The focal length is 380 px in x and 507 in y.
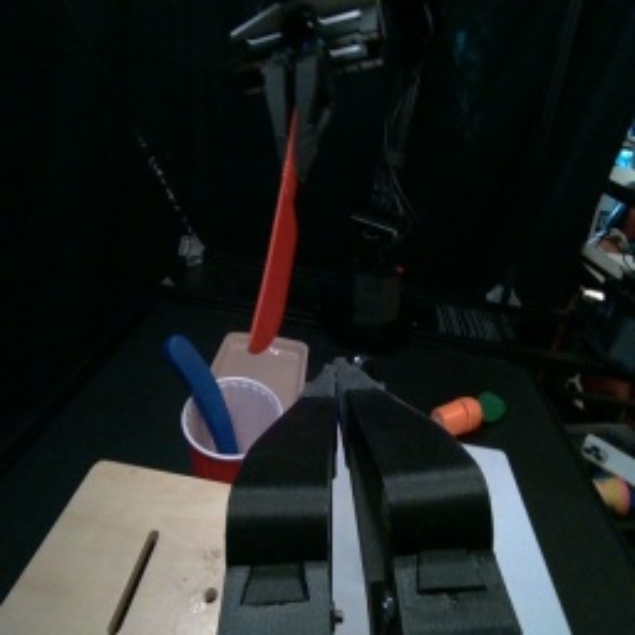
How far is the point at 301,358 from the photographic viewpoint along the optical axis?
2.155 feet

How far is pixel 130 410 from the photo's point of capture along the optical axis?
1.784 feet

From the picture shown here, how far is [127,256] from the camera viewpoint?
28.86 inches

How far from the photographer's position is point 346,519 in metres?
0.44

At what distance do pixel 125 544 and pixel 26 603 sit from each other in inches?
2.23

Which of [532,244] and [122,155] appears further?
[532,244]

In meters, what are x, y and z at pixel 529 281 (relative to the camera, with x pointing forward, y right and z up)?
(0.978, 0.545, 0.083)

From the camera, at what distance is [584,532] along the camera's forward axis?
1.520ft

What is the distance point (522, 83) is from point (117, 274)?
2.912ft

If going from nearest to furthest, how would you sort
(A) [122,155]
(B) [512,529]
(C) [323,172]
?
(B) [512,529] → (A) [122,155] → (C) [323,172]

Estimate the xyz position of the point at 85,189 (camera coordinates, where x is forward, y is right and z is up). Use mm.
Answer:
(612, -375, 163)

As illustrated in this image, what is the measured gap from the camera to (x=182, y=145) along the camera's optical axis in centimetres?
89.6

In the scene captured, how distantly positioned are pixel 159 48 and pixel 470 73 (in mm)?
659

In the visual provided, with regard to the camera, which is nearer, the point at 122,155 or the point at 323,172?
the point at 122,155

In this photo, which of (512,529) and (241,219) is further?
(241,219)

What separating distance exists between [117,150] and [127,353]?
10.80 inches

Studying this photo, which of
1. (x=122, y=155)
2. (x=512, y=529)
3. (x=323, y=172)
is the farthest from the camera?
(x=323, y=172)

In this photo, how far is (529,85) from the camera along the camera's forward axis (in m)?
0.82

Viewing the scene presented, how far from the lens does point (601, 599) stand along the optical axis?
403 mm

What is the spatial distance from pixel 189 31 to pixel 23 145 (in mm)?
466

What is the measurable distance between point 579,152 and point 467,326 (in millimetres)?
398

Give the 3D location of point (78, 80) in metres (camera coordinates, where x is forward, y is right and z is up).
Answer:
(0.571, -0.362, 0.276)

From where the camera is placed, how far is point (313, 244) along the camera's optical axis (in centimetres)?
98.7
